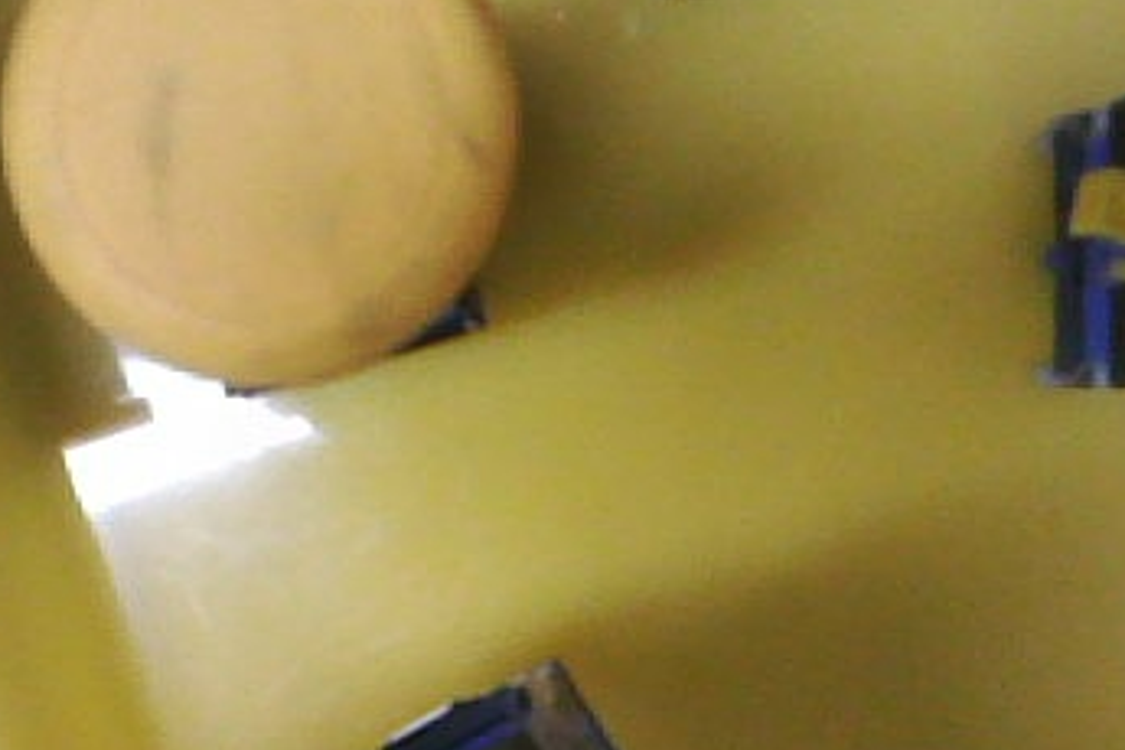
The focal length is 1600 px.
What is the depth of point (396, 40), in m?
0.118
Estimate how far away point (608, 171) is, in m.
0.190
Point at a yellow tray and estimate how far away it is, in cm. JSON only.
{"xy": [1009, 679], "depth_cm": 19.4}
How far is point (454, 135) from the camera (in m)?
0.119
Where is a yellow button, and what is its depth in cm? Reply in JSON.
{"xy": [262, 119], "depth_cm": 11.8}
